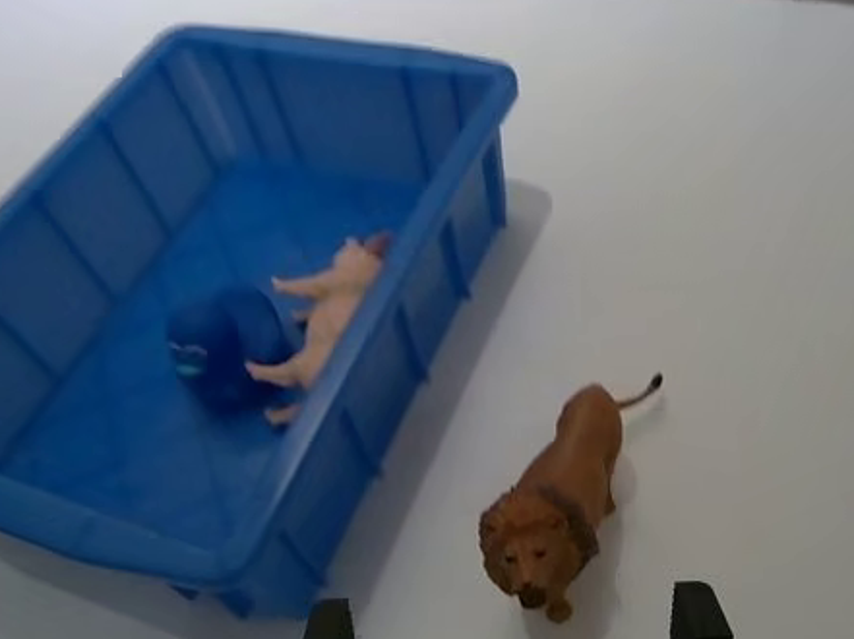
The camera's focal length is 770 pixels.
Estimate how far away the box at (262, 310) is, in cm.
31.2
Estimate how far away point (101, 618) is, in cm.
28.1
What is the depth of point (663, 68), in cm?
41.6
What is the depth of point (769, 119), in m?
0.385
